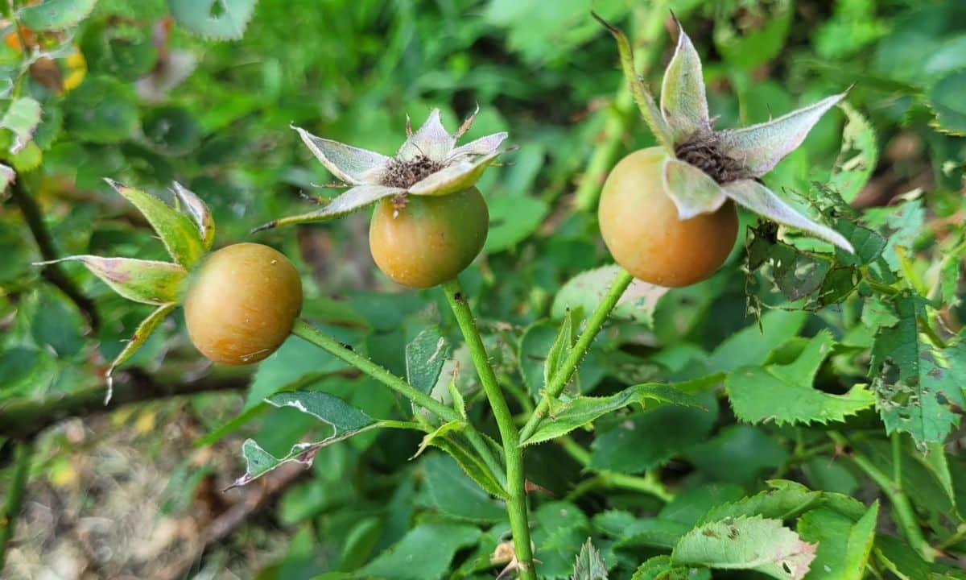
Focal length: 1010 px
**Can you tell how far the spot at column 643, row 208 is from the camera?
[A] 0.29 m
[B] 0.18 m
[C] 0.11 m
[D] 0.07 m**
[C] 0.11 m

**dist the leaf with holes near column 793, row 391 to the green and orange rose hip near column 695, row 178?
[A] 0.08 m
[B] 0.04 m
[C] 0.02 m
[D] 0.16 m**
[B] 0.04 m

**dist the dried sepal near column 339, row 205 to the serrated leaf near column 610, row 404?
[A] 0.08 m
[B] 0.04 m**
[B] 0.04 m

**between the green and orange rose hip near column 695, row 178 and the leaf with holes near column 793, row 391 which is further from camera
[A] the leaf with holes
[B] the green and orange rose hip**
[A] the leaf with holes

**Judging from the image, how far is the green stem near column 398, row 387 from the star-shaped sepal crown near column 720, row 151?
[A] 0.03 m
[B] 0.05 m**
[B] 0.05 m

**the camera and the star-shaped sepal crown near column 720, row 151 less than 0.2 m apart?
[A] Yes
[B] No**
[A] Yes

